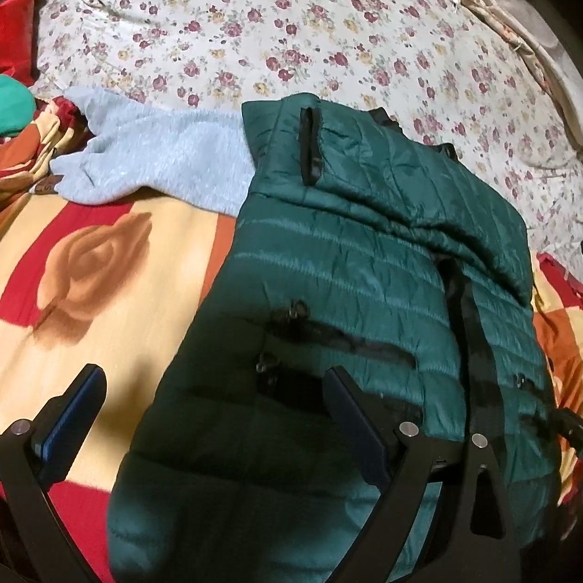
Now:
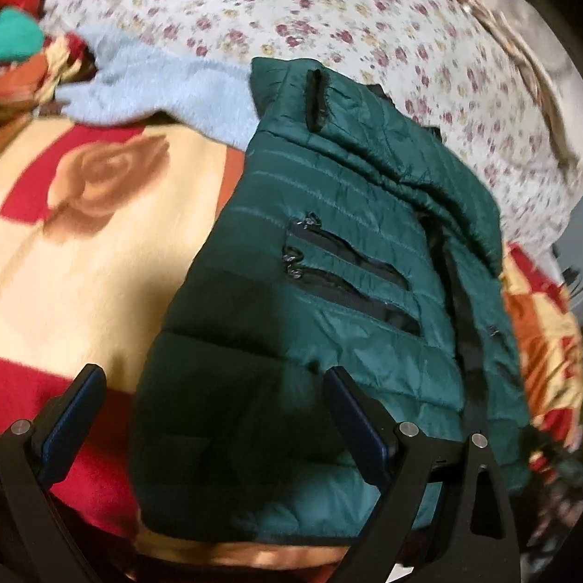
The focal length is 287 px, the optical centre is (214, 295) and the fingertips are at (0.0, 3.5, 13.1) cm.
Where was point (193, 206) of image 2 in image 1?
[172, 304]
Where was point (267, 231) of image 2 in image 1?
[240, 339]
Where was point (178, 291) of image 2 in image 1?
[148, 410]
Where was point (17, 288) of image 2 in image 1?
[15, 391]
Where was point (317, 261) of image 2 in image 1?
[301, 359]
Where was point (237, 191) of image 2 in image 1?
[216, 283]
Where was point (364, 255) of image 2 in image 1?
[361, 338]
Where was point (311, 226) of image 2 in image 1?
[296, 319]
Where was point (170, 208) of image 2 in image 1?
[146, 311]
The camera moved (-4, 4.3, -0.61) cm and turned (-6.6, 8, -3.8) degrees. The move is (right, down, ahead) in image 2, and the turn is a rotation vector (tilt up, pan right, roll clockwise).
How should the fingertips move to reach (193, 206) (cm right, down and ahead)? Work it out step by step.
In image 1: (172, 304)
Lens distortion: small
Without the rotation = (172, 304) rotated by (6.6, -8, 3.8) degrees = (130, 266)
Parallax in x = 130 − 193 = -63 px
Pixels from centre = 130 − 214 = -84 px
Depth = (focal length × move right − pixels from centre × move ahead) ÷ parallax = (287 × (-4) − (-84) × (-0.61)) ÷ (-63) = (-1148 − 51.24) ÷ (-63) = -1199.24 ÷ (-63) = 19.0 cm
Right of the camera ≈ -1.4 cm
Down from the camera ≈ -6.1 cm
Offset = (right, down, depth) − fingertips = (-1.4, -6.1, 19.0) − (0.0, 3.5, 13.1) = (-1.4, -9.6, 5.9) cm
Would closing now pinch that exact spot? no
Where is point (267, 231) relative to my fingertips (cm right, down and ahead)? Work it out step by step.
In image 1: (240, 339)
Lens distortion: small
Without the rotation = (240, 339) rotated by (6.6, -8, 3.8) degrees = (198, 306)
Parallax in y = 306 − 231 = 75 px
Pixels from centre = 306 − 295 = 11 px
Depth = (focal length × move down − pixels from centre × move ahead) ÷ parallax = (287 × 4.3 − 11 × (-0.61)) ÷ 75 = (1234.1 − (-6.71)) ÷ 75 = 1240.81 ÷ 75 = 16.5 cm
Right of the camera = (x − centre x) × depth ÷ focal length = (267 − 214) × 16.5 ÷ 287 = 3.0 cm
Down from the camera = (y − centre y) × depth ÷ focal length = (231 − 295) × 16.5 ÷ 287 = -3.7 cm
Offset = (right, down, depth) − fingertips = (3.0, -3.7, 16.5) − (0.0, 3.5, 13.1) = (3.0, -7.2, 3.4) cm
Would closing now pinch that exact spot? no
